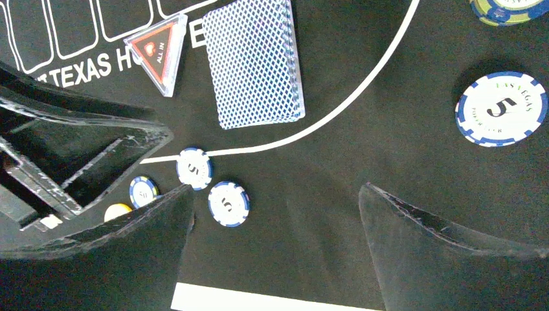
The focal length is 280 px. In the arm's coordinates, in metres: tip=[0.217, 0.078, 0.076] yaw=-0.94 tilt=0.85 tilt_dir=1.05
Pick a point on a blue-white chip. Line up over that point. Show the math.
Blue-white chip: at (227, 199)
Spot straight below the gripper: (316, 167)
Gap right in the picture ≈ -0.077 m
Gap up in the picture ≈ -0.031 m
Picture right, in the arm's axes = (cos(yaw), sin(yaw)) = (cos(-0.94), sin(-0.94)) = (0.590, -0.808)
Picture up, in the arm's axes = (-sin(yaw), cos(yaw)) = (0.808, 0.590)
Move = gap right × picture right + gap up × picture up = -0.077 × (0.590, -0.808) + (-0.031) × (0.808, 0.590) = (-0.070, 0.044) m
Target = tip + move = (0.217, 0.078) + (-0.070, 0.044) = (0.147, 0.122) m
Length of the move = √((-0.070)² + 0.044²) = 0.083 m
Lined up to begin with (within 0.02 m)? 0.083 ≥ 0.02, so no
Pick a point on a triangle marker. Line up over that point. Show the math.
Triangle marker: at (155, 45)
Spot straight below the gripper: (316, 167)
Gap right in the picture ≈ -0.144 m
Gap up in the picture ≈ 0.104 m
Picture right, in the arm's axes = (cos(yaw), sin(yaw)) = (cos(-0.94), sin(-0.94)) = (0.590, -0.808)
Picture up, in the arm's axes = (-sin(yaw), cos(yaw)) = (0.808, 0.590)
Move = gap right × picture right + gap up × picture up = -0.144 × (0.590, -0.808) + 0.104 × (0.808, 0.590) = (-0.001, 0.178) m
Target = tip + move = (0.217, 0.078) + (-0.001, 0.178) = (0.216, 0.256) m
Length of the move = √((-0.001)² + 0.178²) = 0.178 m
Lined up to begin with (within 0.02 m)? 0.178 ≥ 0.02, so no
